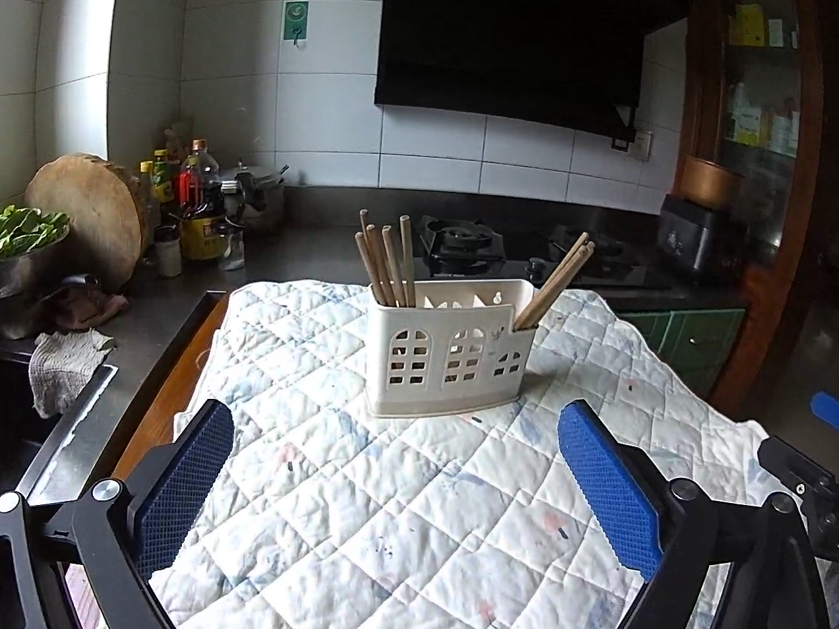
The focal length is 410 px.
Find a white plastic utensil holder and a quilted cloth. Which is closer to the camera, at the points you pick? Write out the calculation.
White plastic utensil holder: pixel (452, 352), depth ≈ 42.9 cm
Quilted cloth: pixel (360, 566), depth ≈ 27.4 cm
Comparison: 27.4 < 42.9
Closer to the camera: quilted cloth
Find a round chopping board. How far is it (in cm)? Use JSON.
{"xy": [100, 197], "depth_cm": 61.3}
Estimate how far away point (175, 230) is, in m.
0.806
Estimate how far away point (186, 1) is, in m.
0.919
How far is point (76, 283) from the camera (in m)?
0.515
